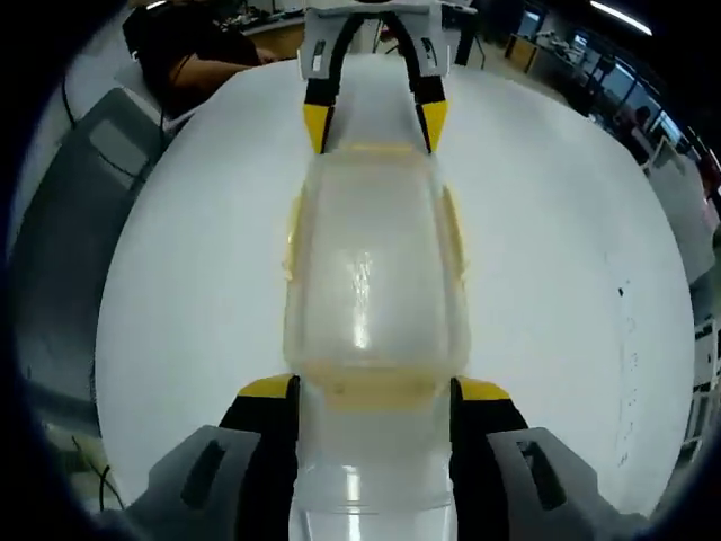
Q: Between the point at (409, 141) and the point at (425, 374), which is nearer the lens?
A: point at (425, 374)
Q: How far is it from the point at (436, 335) over to the point at (465, 291) in centimeters? Digits only.
A: 4
Q: I'd like the distance from the camera to the point at (459, 152). Answer in centimeters. Digits only.
A: 20
